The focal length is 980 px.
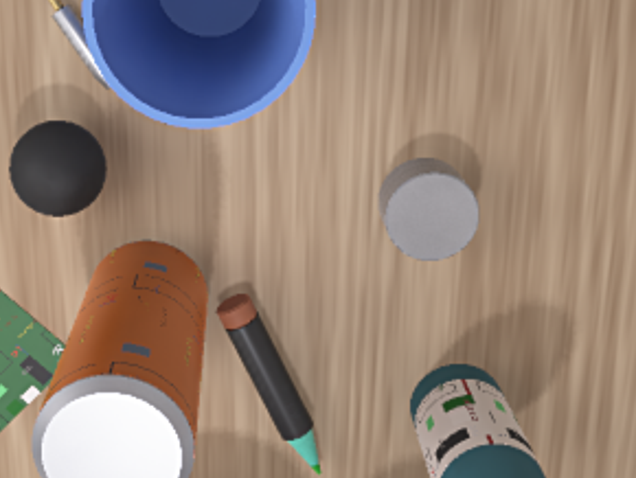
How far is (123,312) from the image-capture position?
352 millimetres

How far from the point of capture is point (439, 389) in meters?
0.443

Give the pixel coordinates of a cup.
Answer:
(198, 9)

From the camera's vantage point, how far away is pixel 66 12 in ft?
1.263

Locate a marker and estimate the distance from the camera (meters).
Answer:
[268,376], 0.437 meters

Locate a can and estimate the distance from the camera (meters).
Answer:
(128, 387), 0.306 meters

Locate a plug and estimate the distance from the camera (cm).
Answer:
(71, 27), 38.7 cm

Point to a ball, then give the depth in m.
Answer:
(58, 167), 0.376 m

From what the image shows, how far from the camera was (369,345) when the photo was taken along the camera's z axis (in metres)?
0.454

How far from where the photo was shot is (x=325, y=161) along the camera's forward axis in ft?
1.388

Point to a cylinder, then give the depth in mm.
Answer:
(428, 209), 408 mm

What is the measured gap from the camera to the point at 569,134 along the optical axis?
1.400 ft

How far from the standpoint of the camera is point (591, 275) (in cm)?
44.9
